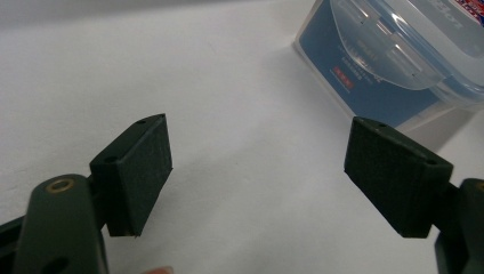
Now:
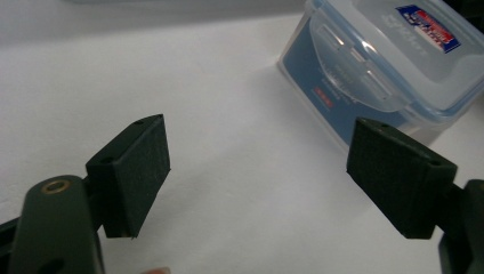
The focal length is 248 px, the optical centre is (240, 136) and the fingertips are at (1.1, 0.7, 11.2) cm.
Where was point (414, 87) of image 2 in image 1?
[449, 61]
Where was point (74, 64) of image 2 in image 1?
[80, 47]
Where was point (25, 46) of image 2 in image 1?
[28, 28]
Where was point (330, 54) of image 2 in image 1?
[352, 28]
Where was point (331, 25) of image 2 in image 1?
out of view
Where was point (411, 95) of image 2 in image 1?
[445, 70]
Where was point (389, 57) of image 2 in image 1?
[421, 30]
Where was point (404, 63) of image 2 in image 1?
[437, 36]
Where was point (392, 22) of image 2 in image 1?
out of view
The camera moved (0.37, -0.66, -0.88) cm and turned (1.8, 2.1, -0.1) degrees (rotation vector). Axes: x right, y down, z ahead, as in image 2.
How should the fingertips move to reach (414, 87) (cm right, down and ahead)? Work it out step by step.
In image 1: (449, 61)
Lens distortion: small
With the camera's turn undone = (449, 61) rotated by (-1.8, -2.1, 0.1) degrees = (432, 72)
Disparity in x = 432 − 414 = 18 px
Pixels from centre = 432 − 240 = 192 px
Depth = (focal length × move right − pixels from centre × move ahead) / disparity = (248 × 0.37 − 192 × (-0.88)) / 18 = (91.76 − (-168.96)) / 18 = 260.72 / 18 = 14.5 cm
Right of the camera = (x − centre x) × depth / focal length = (414 − 240) × 14.5 / 248 = 10.2 cm
Down from the camera = (y − centre y) × depth / focal length = (87 − 136) × 14.5 / 248 = -2.9 cm
Offset = (right, down, depth) − fingertips = (10.2, -2.9, 14.5) − (1.1, 0.7, 11.2) = (9.1, -3.6, 3.3) cm
Would the fingertips close on that exact spot? no
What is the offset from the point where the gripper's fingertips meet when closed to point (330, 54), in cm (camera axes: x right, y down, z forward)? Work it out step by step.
In image 1: (352, 28)
Lens distortion: small
With the camera's turn undone = (352, 28) rotated by (-1.8, -2.1, 0.1) degrees = (340, 39)
Disparity in y = 39 − 54 = -15 px
Pixels from centre = 39 − 136 = -97 px
Depth = (focal length × move down − pixels from centre × move ahead) / disparity = (248 × (-0.66) − (-97) × (-0.88)) / (-15) = (-163.68 − 85.36) / (-15) = -249.04 / (-15) = 16.6 cm
Right of the camera = (x − centre x) × depth / focal length = (330 − 240) × 16.6 / 248 = 6.0 cm
Down from the camera = (y − centre y) × depth / focal length = (54 − 136) × 16.6 / 248 = -5.5 cm
Offset = (right, down, depth) − fingertips = (6.0, -5.5, 16.6) − (1.1, 0.7, 11.2) = (4.9, -6.2, 5.4) cm
Would the fingertips close on that exact spot? no
